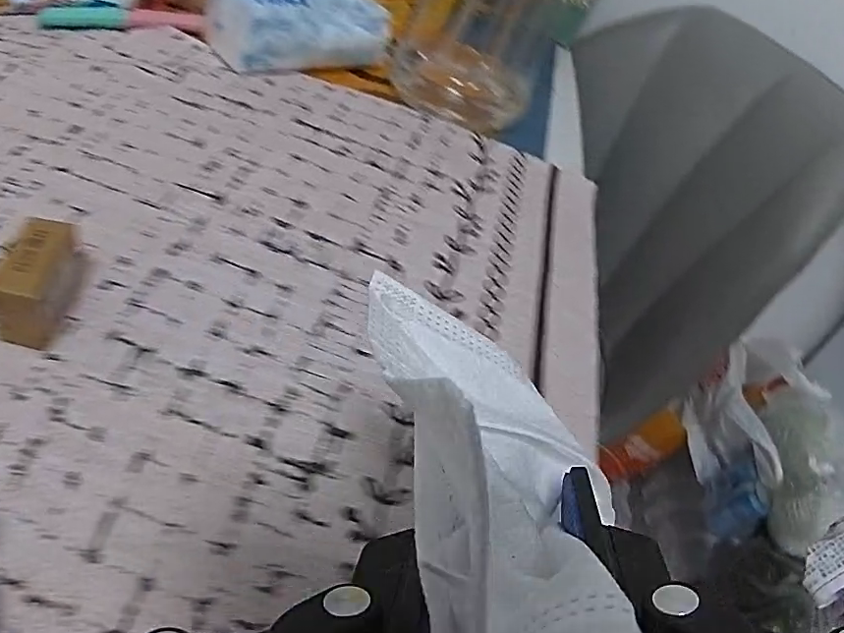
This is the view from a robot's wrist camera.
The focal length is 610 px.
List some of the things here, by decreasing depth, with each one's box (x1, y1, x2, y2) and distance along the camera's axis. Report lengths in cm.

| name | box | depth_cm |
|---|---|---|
| white plastic bag | [680, 341, 783, 486] | 98.5 |
| blue packet | [703, 448, 769, 541] | 91.7 |

